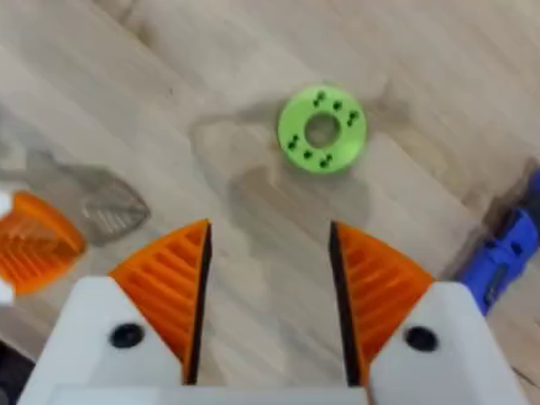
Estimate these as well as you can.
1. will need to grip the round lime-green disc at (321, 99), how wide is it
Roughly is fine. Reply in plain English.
The round lime-green disc at (321, 99): about 9 centimeters.
